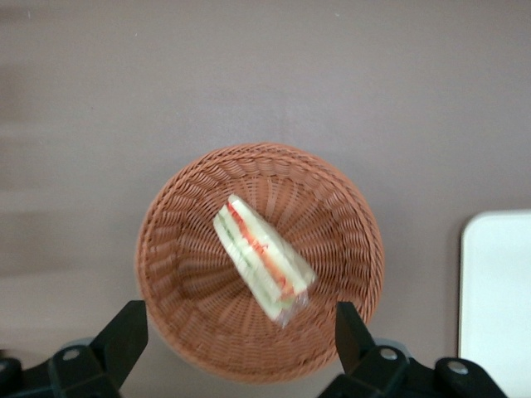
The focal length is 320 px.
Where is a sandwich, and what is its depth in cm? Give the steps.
Location: (261, 267)
Edges: (241, 276), (280, 237)
Apparent span = √((280 − 241)² + (276 − 237)²) = 55 px
Physical span ≈ 5.9 cm
Depth = focal length × physical span / apparent span = 320 × 5.9 / 55 = 34.3 cm
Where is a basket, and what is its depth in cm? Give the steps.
Location: (182, 249)
Edges: (176, 350), (341, 173)
Apparent span = √((341 − 176)² + (350 − 173)²) = 242 px
Physical span ≈ 29.1 cm
Depth = focal length × physical span / apparent span = 320 × 29.1 / 242 = 38.5 cm
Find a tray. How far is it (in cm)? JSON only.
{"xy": [499, 298], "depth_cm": 43.3}
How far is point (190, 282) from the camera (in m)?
0.424
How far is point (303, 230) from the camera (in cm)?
41.0
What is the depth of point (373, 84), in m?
0.406
